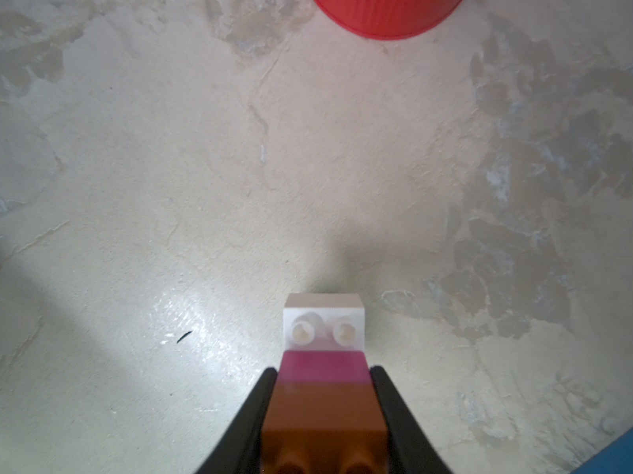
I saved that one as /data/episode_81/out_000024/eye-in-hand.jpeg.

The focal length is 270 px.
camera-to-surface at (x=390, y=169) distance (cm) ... 15.8
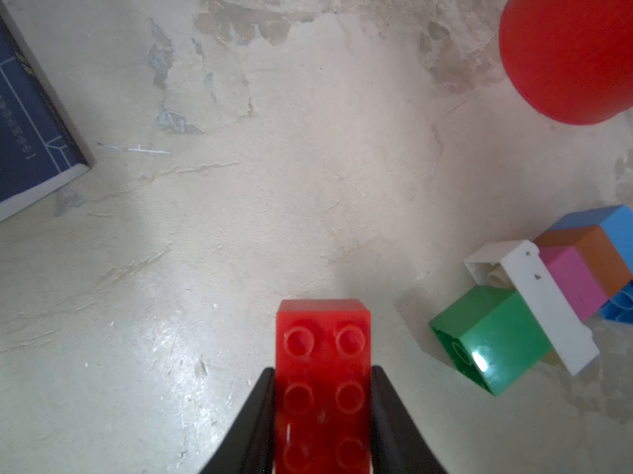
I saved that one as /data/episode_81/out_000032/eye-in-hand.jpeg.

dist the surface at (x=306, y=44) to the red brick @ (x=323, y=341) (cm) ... 16.9
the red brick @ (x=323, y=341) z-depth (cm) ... 8.7
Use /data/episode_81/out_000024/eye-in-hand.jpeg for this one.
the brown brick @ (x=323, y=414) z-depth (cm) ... 6.8
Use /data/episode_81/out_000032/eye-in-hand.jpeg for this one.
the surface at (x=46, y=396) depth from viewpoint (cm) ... 14.5
